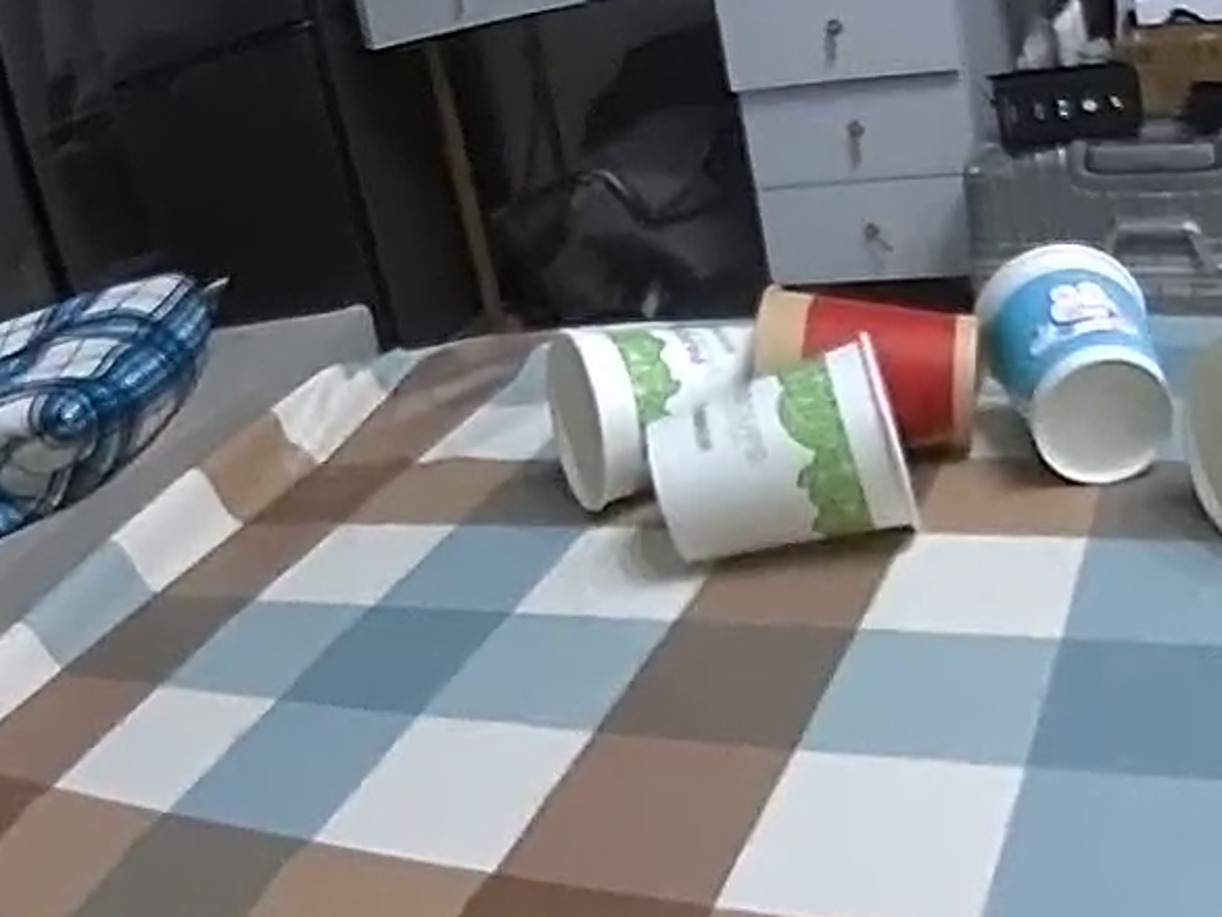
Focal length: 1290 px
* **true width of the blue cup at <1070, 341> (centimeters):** 5.7
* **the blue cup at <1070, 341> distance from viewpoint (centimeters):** 44.8
